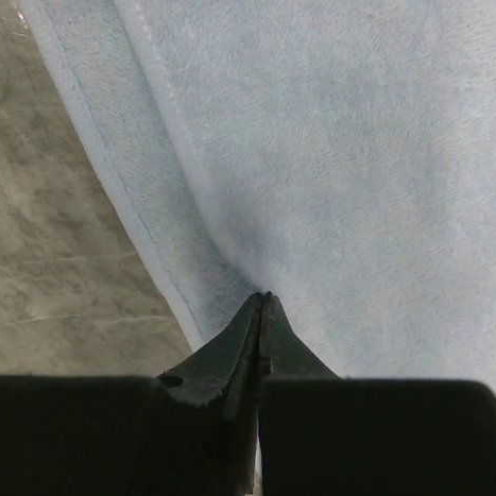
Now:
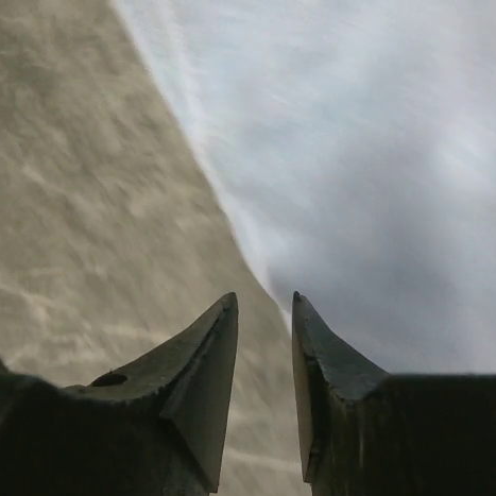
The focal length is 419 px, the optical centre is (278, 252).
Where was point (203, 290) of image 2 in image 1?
hidden
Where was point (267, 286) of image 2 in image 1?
hidden
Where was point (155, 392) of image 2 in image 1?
on the gripper
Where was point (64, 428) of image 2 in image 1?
on the gripper
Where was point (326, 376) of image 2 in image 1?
on the gripper
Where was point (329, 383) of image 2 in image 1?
on the gripper
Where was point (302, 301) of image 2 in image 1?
on the gripper
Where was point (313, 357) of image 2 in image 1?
on the gripper
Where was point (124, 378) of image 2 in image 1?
on the gripper
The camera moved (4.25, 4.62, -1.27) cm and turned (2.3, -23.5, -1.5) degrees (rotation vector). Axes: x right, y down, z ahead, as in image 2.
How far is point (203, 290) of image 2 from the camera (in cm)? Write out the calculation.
In image 1: hidden, so can't triangulate
Depth by eye ~ 19.8 cm
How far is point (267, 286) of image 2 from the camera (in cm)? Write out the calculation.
In image 1: hidden, so can't triangulate
Depth by eye ~ 19.0 cm
